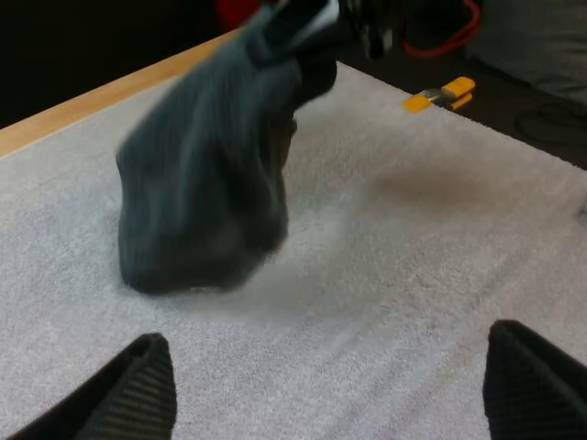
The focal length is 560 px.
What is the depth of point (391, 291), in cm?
50.6
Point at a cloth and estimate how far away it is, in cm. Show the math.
Position in the image: (200, 164)
Edge pixels: (153, 108), (286, 217)
Size in the image = sqrt((286 - 153)**2 + (217 - 108)**2) = 172 px
Actual size ~ 13.1 cm
Depth = focal length * actual size / size in the image = 560 * 13.1 / 172 = 42.7 cm
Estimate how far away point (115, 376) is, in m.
0.083
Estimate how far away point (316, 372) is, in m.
0.446
